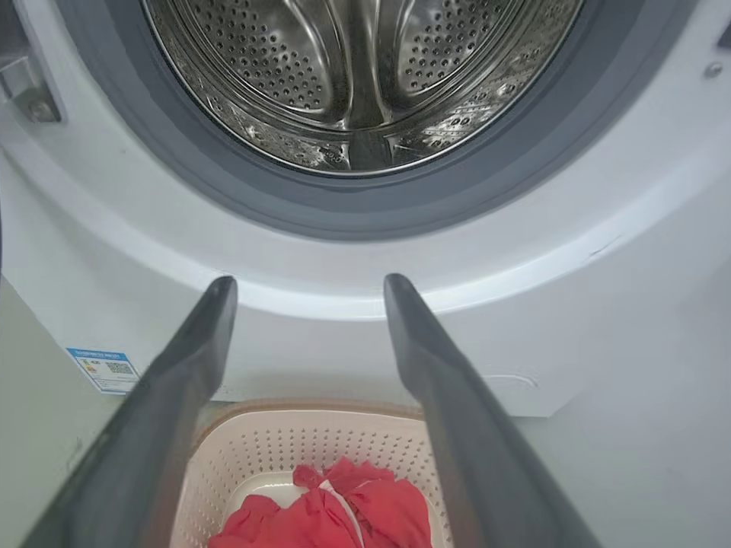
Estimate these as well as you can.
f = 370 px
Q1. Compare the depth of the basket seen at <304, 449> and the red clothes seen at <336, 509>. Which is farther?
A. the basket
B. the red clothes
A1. A

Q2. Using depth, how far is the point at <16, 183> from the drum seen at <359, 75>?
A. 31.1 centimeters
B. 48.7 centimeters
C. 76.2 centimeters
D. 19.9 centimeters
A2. B

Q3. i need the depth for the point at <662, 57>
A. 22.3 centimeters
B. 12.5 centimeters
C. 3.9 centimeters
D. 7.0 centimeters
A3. A

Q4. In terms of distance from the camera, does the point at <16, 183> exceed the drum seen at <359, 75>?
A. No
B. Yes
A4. A

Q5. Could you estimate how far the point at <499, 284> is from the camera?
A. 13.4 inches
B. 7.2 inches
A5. A

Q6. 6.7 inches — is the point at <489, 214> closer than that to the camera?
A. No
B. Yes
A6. A

